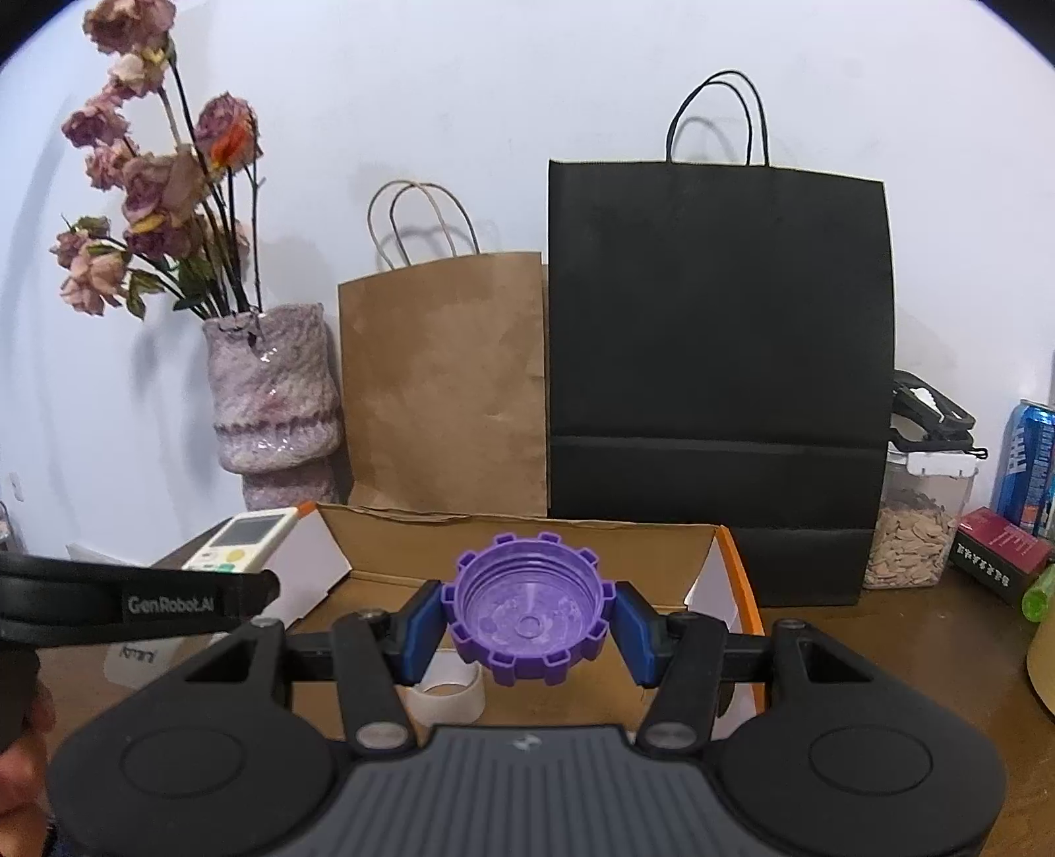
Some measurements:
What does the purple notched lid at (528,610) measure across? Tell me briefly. Probably around 1.8 inches.
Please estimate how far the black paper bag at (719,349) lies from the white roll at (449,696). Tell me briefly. Somewhere around 10.8 inches.
